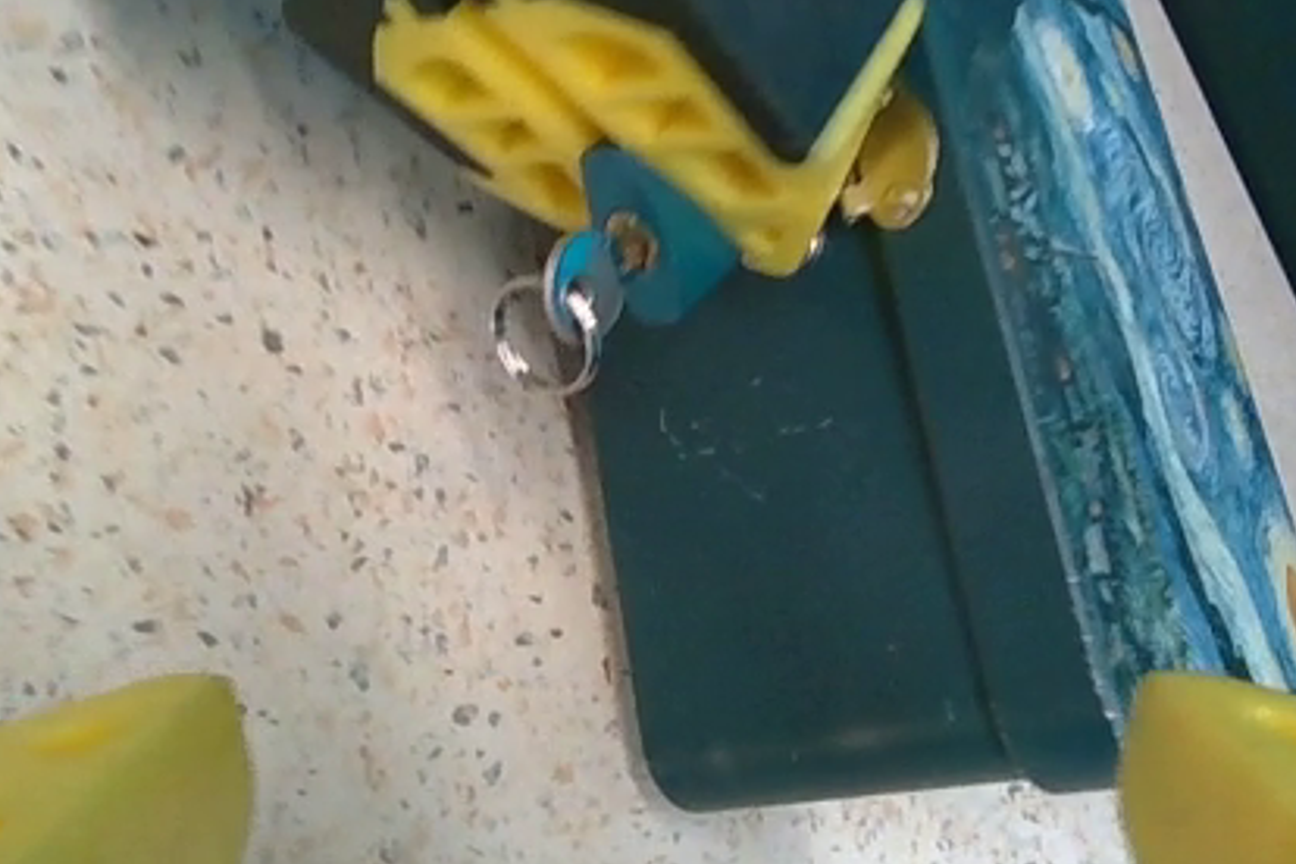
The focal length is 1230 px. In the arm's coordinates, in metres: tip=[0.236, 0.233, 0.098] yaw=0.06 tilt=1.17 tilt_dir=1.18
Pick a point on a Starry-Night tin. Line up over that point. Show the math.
Starry-Night tin: at (912, 458)
Going straight down, the gripper lands at: (161, 826)
Offset right in the image ≈ 0.063 m
Offset up in the image ≈ 0.044 m
Image right, in the arm's axes = (cos(yaw), sin(yaw)) = (cos(0.06), sin(0.06)) = (0.998, 0.060)
Image up, in the arm's axes = (-sin(yaw), cos(yaw)) = (-0.060, 0.998)
Move = offset right × image right + offset up × image up = 0.063 × (0.998, 0.060) + 0.044 × (-0.060, 0.998) = (0.060, 0.048) m
New position = tip + move = (0.236, 0.233) + (0.060, 0.048) = (0.296, 0.281) m
Length of the move = √(0.060² + 0.048²) = 0.077 m
Lined up already (within 0.02 m)? 0.077 ≥ 0.02, so no
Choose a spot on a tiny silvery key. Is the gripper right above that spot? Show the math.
Tiny silvery key: at (599, 286)
Going straight down, the gripper lands at: (161, 826)
Offset right in the image ≈ 0.016 m
Offset up in the image ≈ 0.057 m
Image right, in the arm's axes = (cos(yaw), sin(yaw)) = (cos(0.06), sin(0.06)) = (0.998, 0.060)
Image up, in the arm's axes = (-sin(yaw), cos(yaw)) = (-0.060, 0.998)
Move = offset right × image right + offset up × image up = 0.016 × (0.998, 0.060) + 0.057 × (-0.060, 0.998) = (0.013, 0.058) m
New position = tip + move = (0.236, 0.233) + (0.013, 0.058) = (0.249, 0.291) m
Length of the move = √(0.013² + 0.058²) = 0.059 m
Lined up (within 0.02 m)? 0.059 ≥ 0.02, so no
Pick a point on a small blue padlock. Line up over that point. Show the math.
Small blue padlock: at (671, 233)
Going straight down, the gripper lands at: (161, 826)
Offset right in the image ≈ 0.023 m
Offset up in the image ≈ 0.065 m
Image right, in the arm's axes = (cos(yaw), sin(yaw)) = (cos(0.06), sin(0.06)) = (0.998, 0.060)
Image up, in the arm's axes = (-sin(yaw), cos(yaw)) = (-0.060, 0.998)
Move = offset right × image right + offset up × image up = 0.023 × (0.998, 0.060) + 0.065 × (-0.060, 0.998) = (0.019, 0.066) m
New position = tip + move = (0.236, 0.233) + (0.019, 0.066) = (0.255, 0.299) m
Length of the move = √(0.019² + 0.066²) = 0.069 m
Lined up already (within 0.02 m)? 0.069 ≥ 0.02, so no
